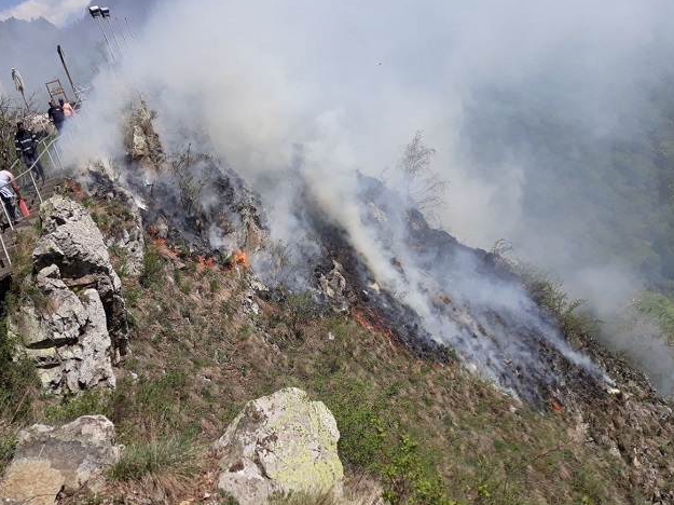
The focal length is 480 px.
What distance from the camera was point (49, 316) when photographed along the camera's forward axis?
9.97 meters

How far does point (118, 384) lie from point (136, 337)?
1945 mm

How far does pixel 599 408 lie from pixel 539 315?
234 inches

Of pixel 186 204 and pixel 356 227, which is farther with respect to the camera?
pixel 356 227

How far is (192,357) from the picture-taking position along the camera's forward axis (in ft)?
42.7

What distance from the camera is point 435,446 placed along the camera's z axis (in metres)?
14.4

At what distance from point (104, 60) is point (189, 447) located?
28.1m

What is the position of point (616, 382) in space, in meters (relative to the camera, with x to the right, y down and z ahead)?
(14.13, 6.52, 25.15)

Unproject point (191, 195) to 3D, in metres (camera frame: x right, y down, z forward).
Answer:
(-5.76, -2.26, 18.56)

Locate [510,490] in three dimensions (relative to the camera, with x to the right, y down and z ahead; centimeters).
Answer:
(480, 656, 1384)

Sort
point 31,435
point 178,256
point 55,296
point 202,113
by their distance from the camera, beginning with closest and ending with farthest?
point 31,435, point 55,296, point 178,256, point 202,113

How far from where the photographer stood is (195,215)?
60.3 ft

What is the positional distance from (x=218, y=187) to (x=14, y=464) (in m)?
15.6

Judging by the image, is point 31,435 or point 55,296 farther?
point 55,296

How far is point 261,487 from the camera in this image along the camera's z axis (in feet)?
17.8

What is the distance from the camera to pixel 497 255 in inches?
1251

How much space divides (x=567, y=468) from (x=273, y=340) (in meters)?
10.9

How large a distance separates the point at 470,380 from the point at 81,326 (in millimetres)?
15222

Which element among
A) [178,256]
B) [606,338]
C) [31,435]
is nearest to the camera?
[31,435]

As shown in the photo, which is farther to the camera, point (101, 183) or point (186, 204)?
point (186, 204)

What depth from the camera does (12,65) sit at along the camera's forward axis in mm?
65780

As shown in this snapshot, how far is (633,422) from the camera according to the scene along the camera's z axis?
75.6ft

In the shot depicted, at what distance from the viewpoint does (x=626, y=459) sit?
21009 mm
